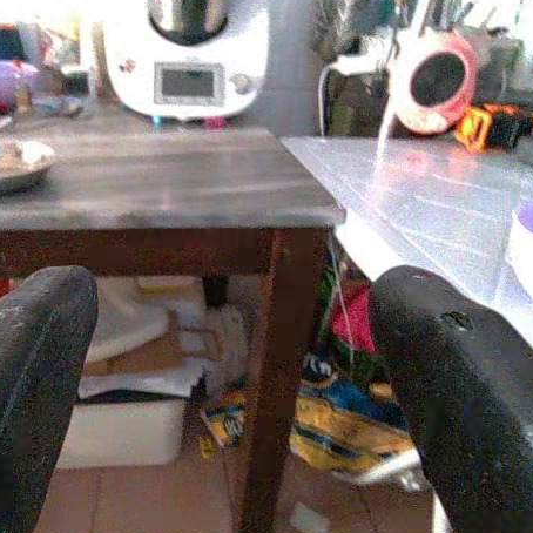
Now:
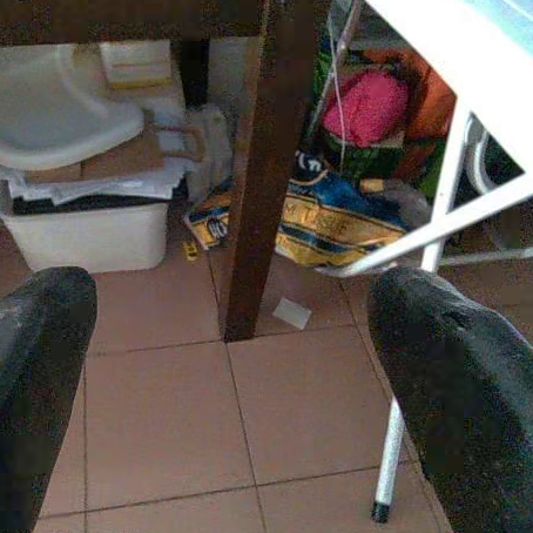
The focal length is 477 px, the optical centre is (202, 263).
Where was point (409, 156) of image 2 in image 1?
hidden
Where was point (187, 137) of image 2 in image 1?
[207, 337]
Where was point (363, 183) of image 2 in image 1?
[372, 387]
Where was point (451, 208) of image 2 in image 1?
hidden
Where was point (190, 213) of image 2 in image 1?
[207, 408]
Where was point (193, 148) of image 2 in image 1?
[212, 347]
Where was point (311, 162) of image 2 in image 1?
[322, 365]
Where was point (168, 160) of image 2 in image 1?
[188, 359]
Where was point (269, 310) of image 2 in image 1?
[285, 517]
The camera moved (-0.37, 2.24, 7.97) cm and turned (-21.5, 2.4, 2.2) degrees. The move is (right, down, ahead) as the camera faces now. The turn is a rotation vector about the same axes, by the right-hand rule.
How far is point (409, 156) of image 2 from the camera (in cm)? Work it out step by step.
Same point in image 1: hidden, so can't triangulate
Depth ≈ 102.4 cm
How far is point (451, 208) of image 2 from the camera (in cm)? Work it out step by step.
Same point in image 1: hidden, so can't triangulate
Depth ≈ 64.8 cm
